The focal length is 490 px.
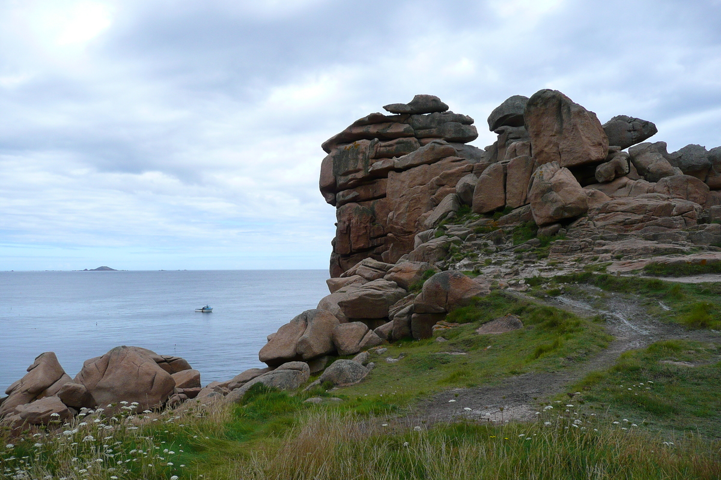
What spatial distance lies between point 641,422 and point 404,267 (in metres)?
19.1

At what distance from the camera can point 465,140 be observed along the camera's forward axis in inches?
1998

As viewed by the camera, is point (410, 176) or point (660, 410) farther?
point (410, 176)

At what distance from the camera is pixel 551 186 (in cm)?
2683

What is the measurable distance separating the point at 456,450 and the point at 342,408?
167 inches

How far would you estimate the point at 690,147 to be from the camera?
112ft

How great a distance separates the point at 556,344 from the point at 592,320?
2.71 meters

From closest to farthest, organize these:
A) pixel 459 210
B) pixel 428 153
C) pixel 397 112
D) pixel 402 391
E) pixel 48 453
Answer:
1. pixel 48 453
2. pixel 402 391
3. pixel 459 210
4. pixel 428 153
5. pixel 397 112

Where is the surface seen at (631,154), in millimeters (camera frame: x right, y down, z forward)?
(17865, -5651, 32375)

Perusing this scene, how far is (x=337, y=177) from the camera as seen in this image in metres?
51.8

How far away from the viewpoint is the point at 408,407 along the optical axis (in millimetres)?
10367

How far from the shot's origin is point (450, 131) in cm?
5016

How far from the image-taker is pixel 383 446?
23.4 ft

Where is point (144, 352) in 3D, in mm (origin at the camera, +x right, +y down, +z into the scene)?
(-10623, 5541, 24125)

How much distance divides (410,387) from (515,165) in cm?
2218

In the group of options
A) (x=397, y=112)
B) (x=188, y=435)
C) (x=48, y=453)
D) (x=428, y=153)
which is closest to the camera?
(x=48, y=453)

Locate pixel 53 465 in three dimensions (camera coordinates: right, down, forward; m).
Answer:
(-4.34, 3.19, 6.93)

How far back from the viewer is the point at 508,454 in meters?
6.69

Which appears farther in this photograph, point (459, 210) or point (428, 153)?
point (428, 153)

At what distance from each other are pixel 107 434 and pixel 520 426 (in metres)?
6.78

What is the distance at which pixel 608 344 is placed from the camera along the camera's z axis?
13680 mm

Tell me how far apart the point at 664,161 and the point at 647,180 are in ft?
5.30

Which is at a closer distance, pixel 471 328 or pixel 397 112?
pixel 471 328
